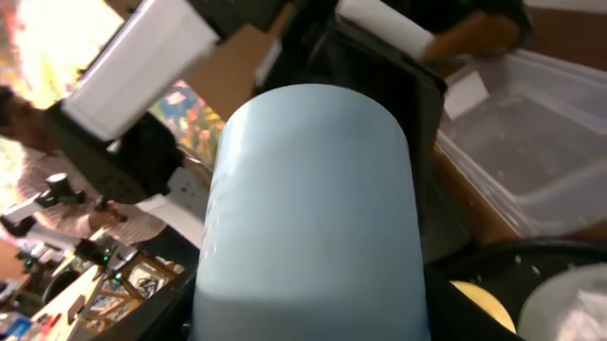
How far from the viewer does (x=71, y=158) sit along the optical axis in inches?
12.18

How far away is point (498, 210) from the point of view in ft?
1.524

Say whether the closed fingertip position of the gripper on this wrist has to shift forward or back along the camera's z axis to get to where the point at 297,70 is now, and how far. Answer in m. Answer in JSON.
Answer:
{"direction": "forward", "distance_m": 0.066}

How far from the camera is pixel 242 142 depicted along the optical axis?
0.097m

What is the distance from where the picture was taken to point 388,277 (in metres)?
0.076

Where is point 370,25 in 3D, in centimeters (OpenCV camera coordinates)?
(4.1, -8.5, 18.0)

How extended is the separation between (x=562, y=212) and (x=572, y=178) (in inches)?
2.60

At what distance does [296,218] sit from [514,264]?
44.1 cm

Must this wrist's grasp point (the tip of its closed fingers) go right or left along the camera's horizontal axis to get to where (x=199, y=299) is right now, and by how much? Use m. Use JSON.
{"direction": "left", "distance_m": 0.027}

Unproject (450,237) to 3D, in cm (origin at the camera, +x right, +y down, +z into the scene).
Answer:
(23.3, 10.5, 47.6)

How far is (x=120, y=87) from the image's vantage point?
265 millimetres

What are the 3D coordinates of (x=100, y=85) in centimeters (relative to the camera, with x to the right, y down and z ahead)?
(-17.4, -7.3, 26.5)

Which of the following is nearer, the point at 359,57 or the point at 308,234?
the point at 308,234

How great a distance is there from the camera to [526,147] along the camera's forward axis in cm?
50.1

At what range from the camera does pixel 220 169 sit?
99mm

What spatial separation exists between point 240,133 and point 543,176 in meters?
0.516

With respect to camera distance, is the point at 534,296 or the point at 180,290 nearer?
the point at 180,290

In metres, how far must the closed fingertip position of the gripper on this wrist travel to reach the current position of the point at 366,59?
0.104

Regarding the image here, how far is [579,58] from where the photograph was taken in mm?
561

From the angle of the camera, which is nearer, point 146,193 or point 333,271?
point 333,271

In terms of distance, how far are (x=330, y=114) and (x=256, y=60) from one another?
0.769 m

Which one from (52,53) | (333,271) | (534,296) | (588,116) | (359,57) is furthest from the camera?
(52,53)

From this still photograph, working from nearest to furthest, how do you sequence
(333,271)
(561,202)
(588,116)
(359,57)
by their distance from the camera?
(333,271)
(359,57)
(561,202)
(588,116)

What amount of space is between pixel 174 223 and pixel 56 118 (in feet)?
0.576

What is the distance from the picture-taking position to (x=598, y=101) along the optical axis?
412 mm

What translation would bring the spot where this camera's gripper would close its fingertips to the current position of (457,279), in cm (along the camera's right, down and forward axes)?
(22.2, 12.1, 33.7)

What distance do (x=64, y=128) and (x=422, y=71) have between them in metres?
0.315
